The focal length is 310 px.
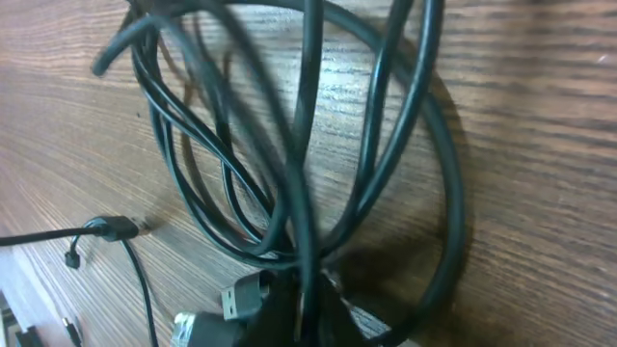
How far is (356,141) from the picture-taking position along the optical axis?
0.295 ft

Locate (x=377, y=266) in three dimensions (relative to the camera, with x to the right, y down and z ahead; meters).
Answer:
(0.021, 0.027, 0.091)

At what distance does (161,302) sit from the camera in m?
0.177

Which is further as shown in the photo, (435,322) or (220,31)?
(220,31)

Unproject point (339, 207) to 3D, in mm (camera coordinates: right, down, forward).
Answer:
(11, 11, 96)

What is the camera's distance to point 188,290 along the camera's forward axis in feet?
0.515

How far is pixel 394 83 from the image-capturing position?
0.081 meters

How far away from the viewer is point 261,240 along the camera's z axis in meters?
0.111

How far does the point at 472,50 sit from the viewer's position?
69mm

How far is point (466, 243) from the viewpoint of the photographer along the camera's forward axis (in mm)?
75

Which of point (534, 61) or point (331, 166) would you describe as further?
point (331, 166)

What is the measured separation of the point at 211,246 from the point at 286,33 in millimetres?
94

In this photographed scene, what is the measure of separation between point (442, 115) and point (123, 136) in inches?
6.85

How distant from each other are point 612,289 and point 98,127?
245mm

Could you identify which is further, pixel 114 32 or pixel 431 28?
pixel 114 32

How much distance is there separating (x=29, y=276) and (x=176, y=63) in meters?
0.434

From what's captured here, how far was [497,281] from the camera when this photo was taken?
0.072 metres
